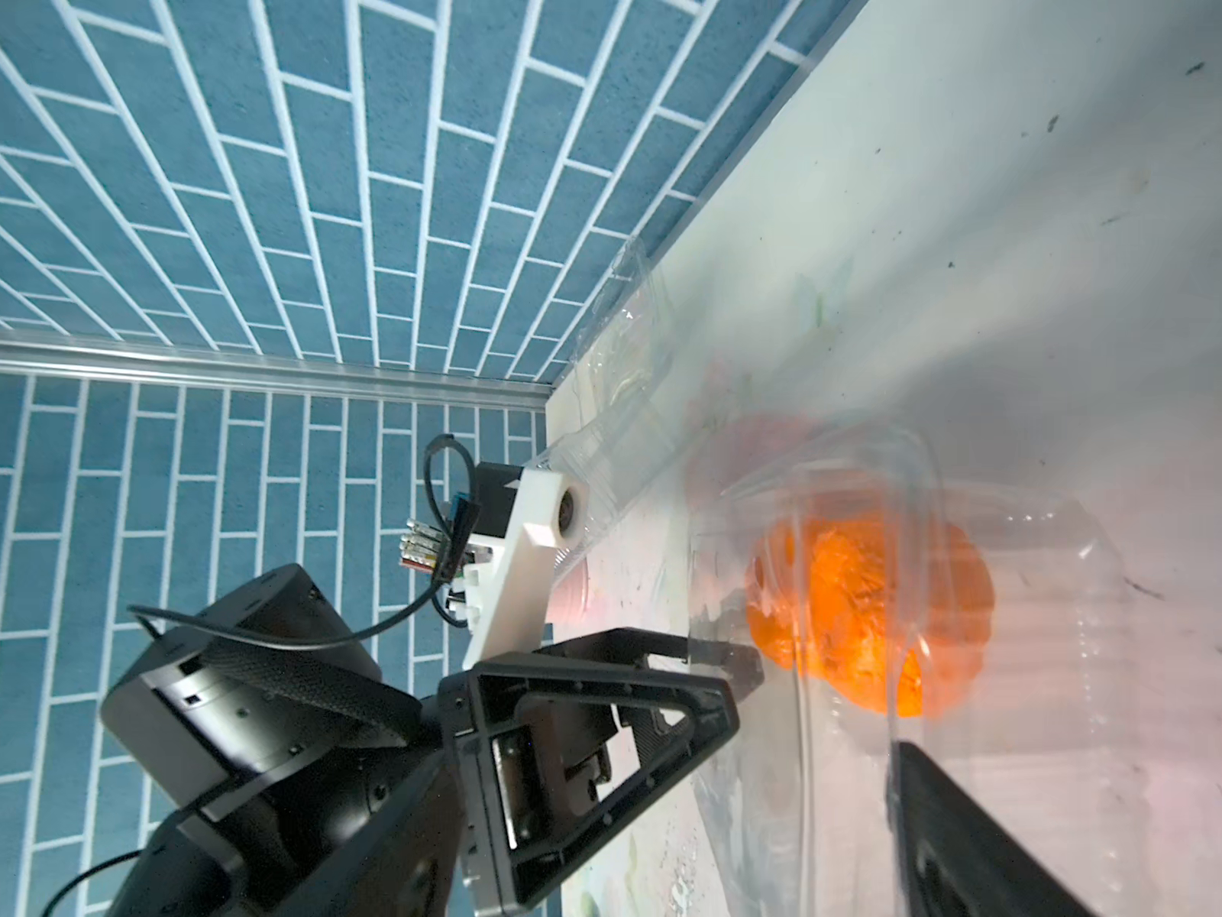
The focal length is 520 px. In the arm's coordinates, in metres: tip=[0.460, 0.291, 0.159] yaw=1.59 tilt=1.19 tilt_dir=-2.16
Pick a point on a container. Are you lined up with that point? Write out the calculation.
Container: pixel (1020, 651)
Where the gripper would land if it went straight down: (1084, 675)
Gap right in the image ≈ -0.018 m
Gap up in the image ≈ 0.003 m
Image right, in the arm's axes = (cos(yaw), sin(yaw)) = (cos(1.59), sin(1.59)) = (-0.019, 1.000)
Image up, in the arm's axes = (-sin(yaw), cos(yaw)) = (-1.000, -0.019)
Move = gap right × image right + gap up × image up = -0.018 × (-0.019, 1.000) + 0.003 × (-1.000, -0.019) = (-0.003, -0.018) m
Goal = tip + move = (0.460, 0.291) + (-0.003, -0.018) = (0.457, 0.273) m
Length of the move = √((-0.003)² + (-0.018)²) = 0.018 m
Lined up (within 0.02 m)? 0.018 < 0.02, so yes
